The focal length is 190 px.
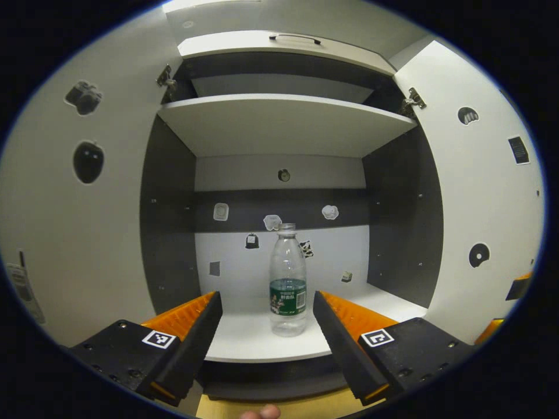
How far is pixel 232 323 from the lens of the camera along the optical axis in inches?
12.11

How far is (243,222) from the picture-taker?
1.498 feet

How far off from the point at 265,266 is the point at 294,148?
351 millimetres

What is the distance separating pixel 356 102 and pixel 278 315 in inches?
25.21

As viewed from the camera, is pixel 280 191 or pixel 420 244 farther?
pixel 280 191

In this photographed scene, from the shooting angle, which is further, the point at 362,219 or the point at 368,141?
the point at 362,219

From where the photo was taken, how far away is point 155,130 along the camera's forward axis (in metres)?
0.22

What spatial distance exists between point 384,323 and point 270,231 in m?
0.40

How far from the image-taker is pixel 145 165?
20.2cm

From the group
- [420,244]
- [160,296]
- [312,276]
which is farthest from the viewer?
[312,276]

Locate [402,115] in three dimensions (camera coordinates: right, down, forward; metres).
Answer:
(0.284, -0.241, 0.301)

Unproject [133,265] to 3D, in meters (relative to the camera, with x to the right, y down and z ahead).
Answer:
(-0.161, 0.070, 0.151)

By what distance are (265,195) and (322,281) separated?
313 mm

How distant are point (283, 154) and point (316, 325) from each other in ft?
1.56

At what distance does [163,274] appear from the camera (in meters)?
0.24

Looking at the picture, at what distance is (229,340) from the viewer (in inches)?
9.59

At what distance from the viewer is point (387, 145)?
40.0cm

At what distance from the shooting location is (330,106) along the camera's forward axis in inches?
10.36

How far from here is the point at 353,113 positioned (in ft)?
0.91

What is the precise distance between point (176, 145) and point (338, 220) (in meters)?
0.45

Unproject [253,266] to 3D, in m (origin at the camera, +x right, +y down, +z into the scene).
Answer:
(-0.065, 0.167, 0.453)

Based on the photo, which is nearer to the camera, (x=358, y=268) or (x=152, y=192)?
(x=152, y=192)

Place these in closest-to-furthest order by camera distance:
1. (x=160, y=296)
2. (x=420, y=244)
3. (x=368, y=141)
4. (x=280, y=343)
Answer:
(x=160, y=296) < (x=280, y=343) < (x=420, y=244) < (x=368, y=141)
